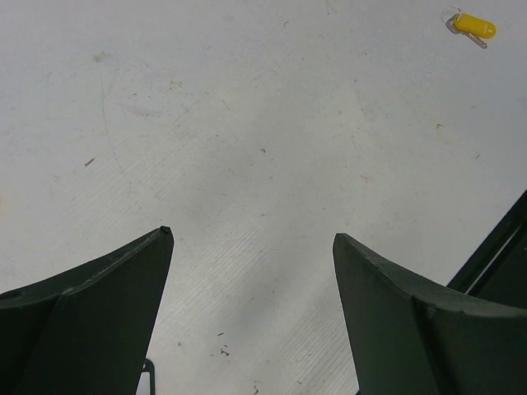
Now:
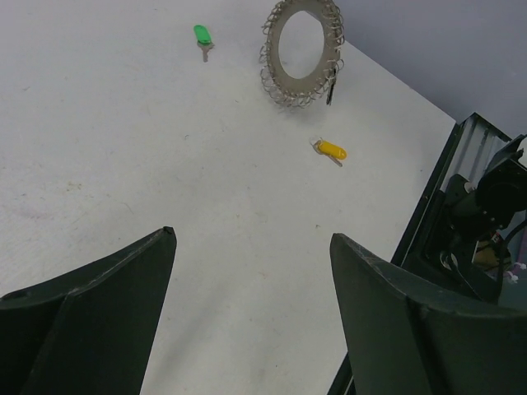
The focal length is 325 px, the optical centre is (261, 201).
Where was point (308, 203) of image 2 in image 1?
[430, 98]
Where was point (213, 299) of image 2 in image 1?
[308, 199]
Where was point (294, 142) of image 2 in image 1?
[419, 20]
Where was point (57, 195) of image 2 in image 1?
[161, 93]
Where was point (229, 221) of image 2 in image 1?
[330, 119]
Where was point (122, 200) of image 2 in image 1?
[219, 97]
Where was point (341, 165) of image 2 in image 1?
[485, 47]
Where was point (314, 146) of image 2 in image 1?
[447, 22]
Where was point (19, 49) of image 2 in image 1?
out of view
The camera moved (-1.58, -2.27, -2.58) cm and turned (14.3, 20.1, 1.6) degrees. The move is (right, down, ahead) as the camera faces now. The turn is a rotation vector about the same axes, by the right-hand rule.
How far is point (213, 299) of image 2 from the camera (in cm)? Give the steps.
In image 1: (308, 199)
Lens distortion: small
With the camera's turn undone = (308, 199) rotated by (-14.3, -20.1, -1.6) degrees = (193, 283)
Parallax in x = 193 - 213 = -20 px
Pixels from centre = 193 - 261 = -68 px
Depth = (focal length · move right - pixels from centre · move ahead) / parallax = (325 · (-1.58) - (-68) · (-2.58)) / (-20) = (-513.5 - 175.44) / (-20) = -688.94 / (-20) = 34.4 cm
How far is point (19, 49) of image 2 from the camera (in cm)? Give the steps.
In image 1: out of view, so can't triangulate
Depth by eye ≈ 41.6 cm
